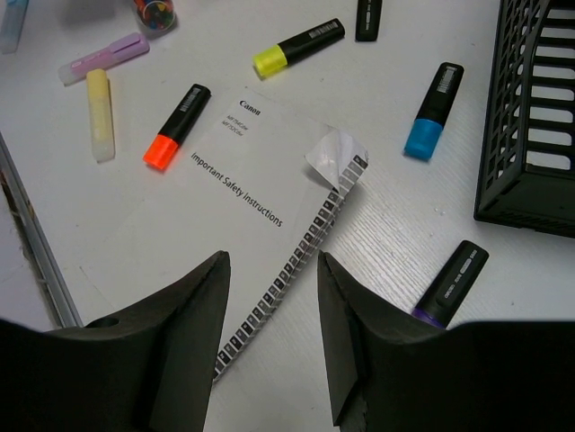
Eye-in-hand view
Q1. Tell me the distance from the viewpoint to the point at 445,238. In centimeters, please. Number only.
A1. 30.8

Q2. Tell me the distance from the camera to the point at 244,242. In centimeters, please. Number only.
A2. 32.5

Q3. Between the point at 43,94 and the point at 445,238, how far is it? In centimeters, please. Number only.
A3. 50.3

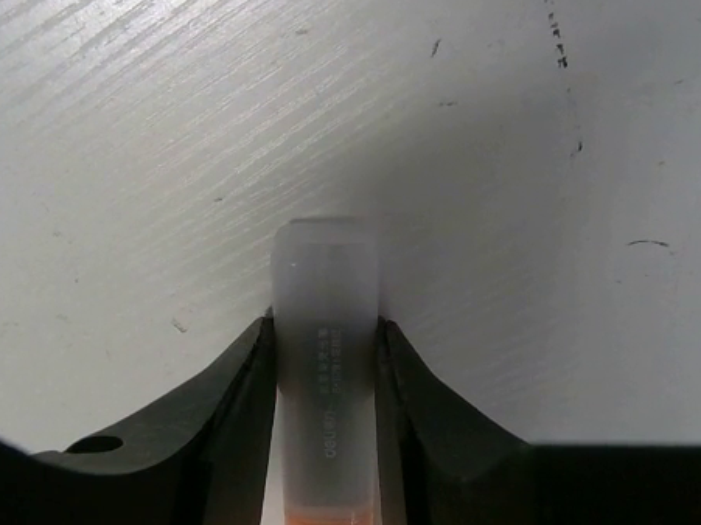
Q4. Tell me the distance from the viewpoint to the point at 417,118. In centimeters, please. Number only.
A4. 12.6

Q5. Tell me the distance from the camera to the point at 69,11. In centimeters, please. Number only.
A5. 11.9

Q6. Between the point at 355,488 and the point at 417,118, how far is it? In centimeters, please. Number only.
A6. 9.1

